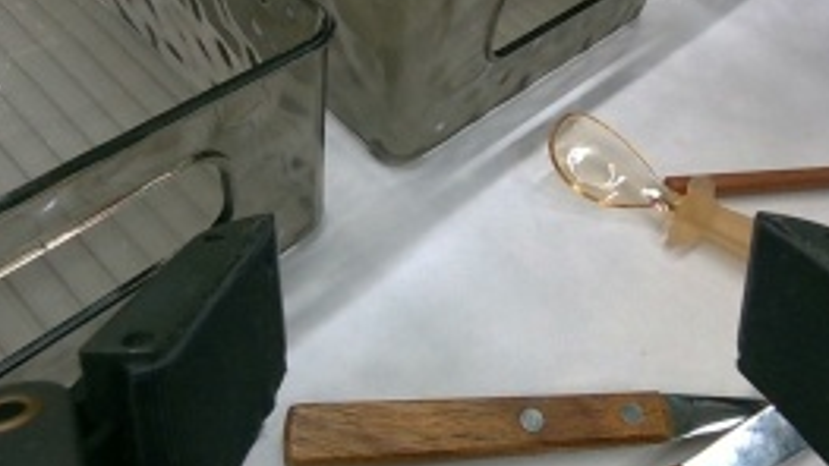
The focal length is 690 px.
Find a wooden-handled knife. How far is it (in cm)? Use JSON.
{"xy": [342, 436], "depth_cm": 16.6}
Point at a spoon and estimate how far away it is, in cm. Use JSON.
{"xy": [600, 168], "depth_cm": 24.5}
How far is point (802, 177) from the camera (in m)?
0.252
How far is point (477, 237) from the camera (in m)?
0.219
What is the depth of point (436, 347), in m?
0.194
